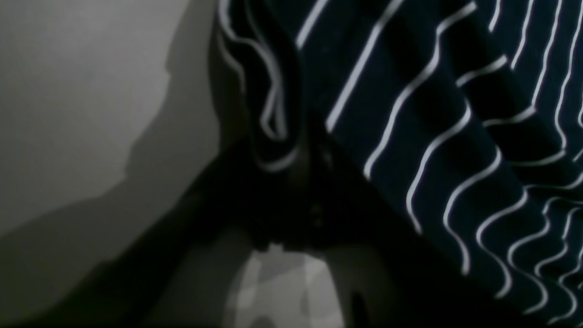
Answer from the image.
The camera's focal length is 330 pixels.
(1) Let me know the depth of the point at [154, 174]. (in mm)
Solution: 102 mm
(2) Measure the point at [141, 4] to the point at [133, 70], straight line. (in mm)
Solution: 20 mm
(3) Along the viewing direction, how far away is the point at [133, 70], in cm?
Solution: 9.7 cm
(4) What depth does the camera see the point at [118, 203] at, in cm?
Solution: 9.8 cm
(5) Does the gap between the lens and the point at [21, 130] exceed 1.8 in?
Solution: yes
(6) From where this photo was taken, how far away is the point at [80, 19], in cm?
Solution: 9.0 cm
